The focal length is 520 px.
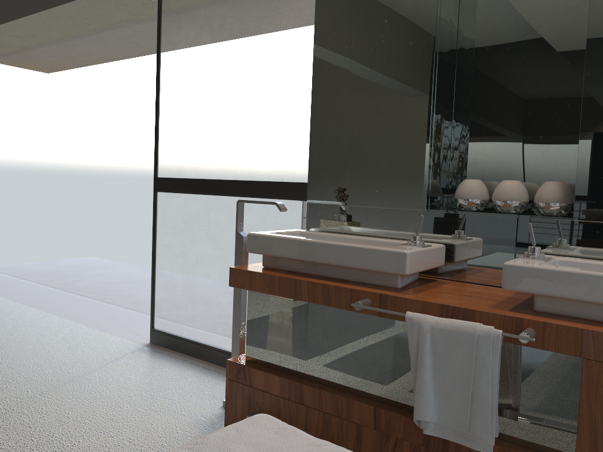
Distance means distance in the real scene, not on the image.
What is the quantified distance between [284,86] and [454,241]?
11.8ft

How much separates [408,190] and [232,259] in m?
3.47

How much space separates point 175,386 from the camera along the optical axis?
8.86 ft

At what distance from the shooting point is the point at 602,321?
1494 millimetres

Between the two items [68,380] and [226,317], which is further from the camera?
[226,317]

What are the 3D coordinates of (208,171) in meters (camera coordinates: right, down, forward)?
(-1.00, -0.53, 5.65)

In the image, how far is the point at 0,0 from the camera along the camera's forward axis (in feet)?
14.3

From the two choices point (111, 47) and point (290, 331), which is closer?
point (290, 331)

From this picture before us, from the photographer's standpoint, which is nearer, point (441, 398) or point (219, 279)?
point (441, 398)

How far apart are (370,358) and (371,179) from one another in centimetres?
80

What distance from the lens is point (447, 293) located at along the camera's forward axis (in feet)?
5.99

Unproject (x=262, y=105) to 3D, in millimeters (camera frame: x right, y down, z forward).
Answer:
(-401, -1178, 5341)

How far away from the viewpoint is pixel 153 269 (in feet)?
11.1

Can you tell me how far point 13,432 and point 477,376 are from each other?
1860 millimetres

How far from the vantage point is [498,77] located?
220cm

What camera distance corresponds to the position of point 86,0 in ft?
12.2

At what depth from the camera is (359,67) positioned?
2.33 m

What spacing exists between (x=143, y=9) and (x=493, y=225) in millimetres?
3061

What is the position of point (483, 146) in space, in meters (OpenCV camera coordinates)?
(0.78, -0.32, 2.24)

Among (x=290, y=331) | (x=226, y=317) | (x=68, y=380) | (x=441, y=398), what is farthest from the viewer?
(x=226, y=317)

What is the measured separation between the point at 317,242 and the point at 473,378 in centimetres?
76

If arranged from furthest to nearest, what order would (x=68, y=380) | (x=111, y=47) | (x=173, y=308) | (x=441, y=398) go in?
(x=173, y=308)
(x=111, y=47)
(x=68, y=380)
(x=441, y=398)

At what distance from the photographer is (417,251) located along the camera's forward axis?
6.07 ft
